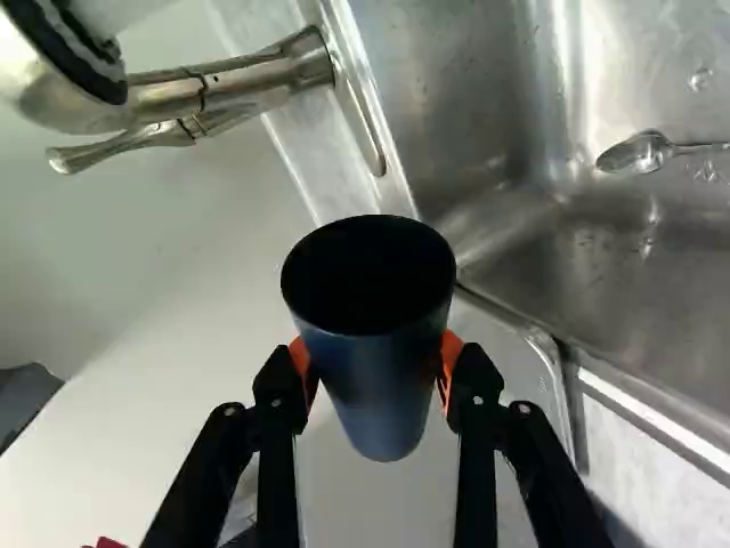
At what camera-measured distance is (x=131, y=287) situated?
374 mm

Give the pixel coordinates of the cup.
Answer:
(383, 395)

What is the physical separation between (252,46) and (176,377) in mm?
483

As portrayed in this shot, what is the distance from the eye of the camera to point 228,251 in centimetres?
40.5

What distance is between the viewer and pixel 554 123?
0.303 meters

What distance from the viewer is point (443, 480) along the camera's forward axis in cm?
35.2

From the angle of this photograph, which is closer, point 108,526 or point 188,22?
point 188,22

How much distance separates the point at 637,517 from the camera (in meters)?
0.247

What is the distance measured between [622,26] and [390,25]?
0.204 m

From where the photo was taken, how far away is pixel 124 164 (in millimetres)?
330

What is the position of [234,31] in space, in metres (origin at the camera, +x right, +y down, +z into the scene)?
(-0.165, -0.298, 0.314)

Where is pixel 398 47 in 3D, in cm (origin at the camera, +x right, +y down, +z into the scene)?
(2.3, -22.8, 25.9)

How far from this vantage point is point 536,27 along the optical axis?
26.6 cm

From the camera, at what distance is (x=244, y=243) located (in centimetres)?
41.0

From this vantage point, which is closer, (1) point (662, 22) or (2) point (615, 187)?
(1) point (662, 22)

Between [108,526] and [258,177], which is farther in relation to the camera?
[108,526]

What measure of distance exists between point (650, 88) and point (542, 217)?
14.0 centimetres

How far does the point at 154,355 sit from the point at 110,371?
62mm
